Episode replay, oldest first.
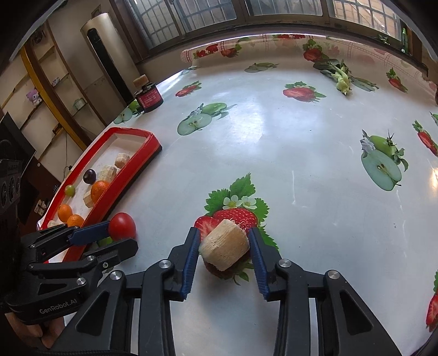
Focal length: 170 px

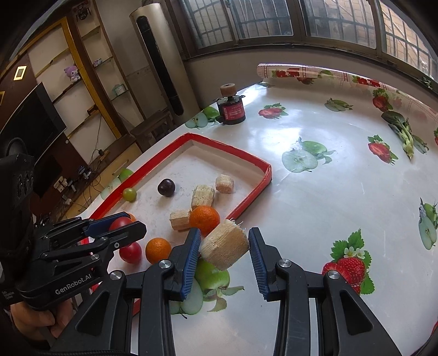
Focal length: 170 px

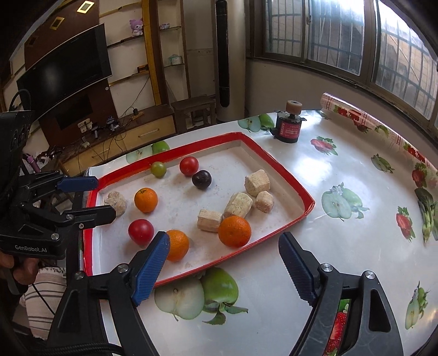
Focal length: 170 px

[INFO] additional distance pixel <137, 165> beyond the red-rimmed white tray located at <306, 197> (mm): 58
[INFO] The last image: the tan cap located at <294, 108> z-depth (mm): 292
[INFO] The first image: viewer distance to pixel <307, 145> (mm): 166
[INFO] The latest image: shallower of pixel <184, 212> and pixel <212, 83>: pixel <184, 212>
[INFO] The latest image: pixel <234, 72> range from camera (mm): 1534
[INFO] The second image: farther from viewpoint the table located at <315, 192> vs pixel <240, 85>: pixel <240, 85>
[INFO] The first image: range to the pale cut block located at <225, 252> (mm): 106
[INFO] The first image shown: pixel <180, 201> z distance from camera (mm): 169
